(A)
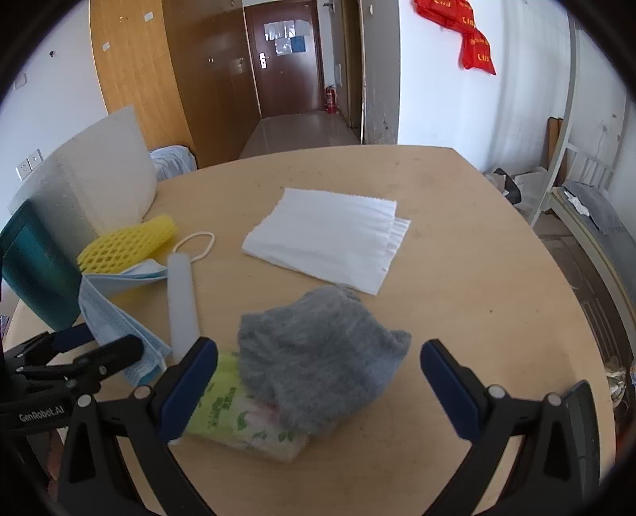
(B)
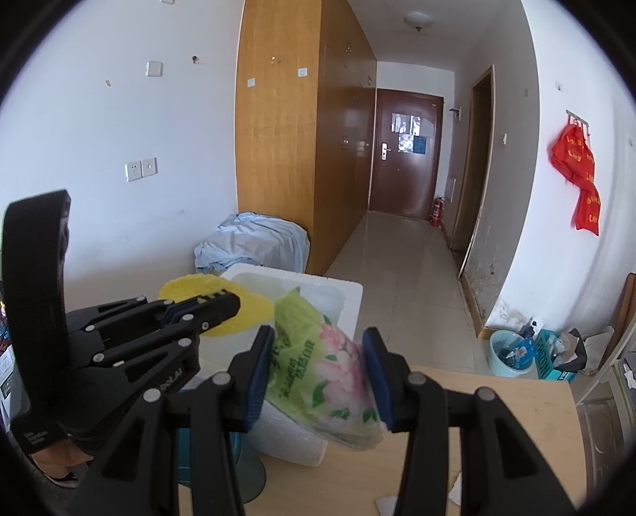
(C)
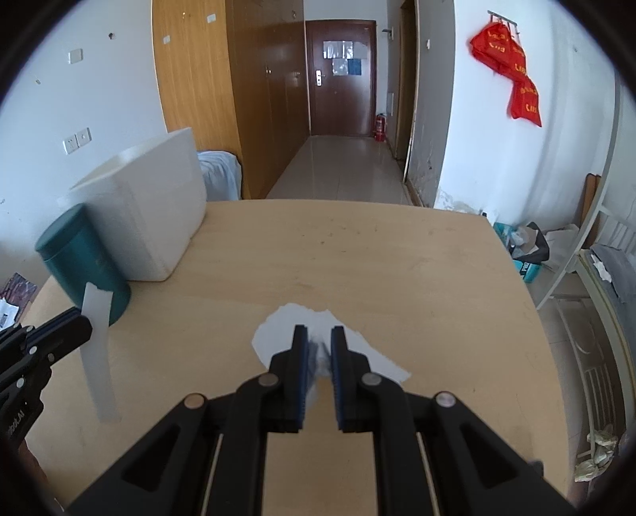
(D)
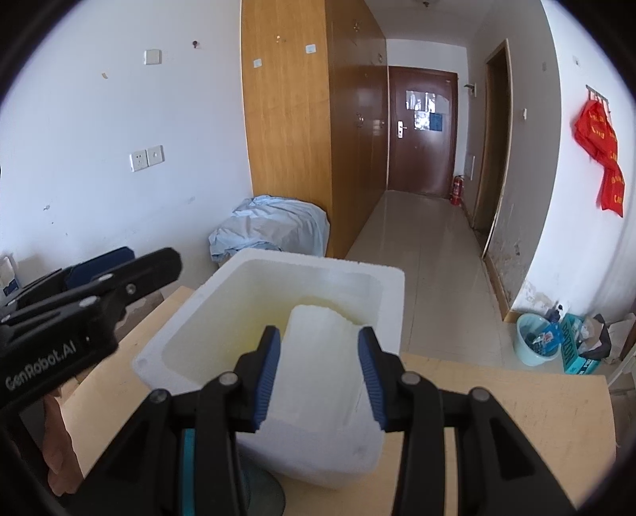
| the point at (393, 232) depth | 237 centimetres |
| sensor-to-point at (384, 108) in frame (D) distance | 260 centimetres |
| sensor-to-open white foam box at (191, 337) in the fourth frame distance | 18 centimetres |
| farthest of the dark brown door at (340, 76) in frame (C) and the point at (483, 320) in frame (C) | The dark brown door at (340, 76) in frame (C) |
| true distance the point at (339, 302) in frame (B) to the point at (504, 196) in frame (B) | 166 centimetres |
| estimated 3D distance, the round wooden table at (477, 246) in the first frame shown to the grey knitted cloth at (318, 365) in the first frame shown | 18 centimetres |
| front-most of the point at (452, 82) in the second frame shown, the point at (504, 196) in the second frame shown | The point at (504, 196) in the second frame shown |
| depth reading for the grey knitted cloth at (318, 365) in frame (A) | 10 centimetres |
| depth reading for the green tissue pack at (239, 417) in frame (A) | 10 centimetres |
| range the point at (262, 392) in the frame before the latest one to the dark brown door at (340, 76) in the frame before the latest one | 401 centimetres |
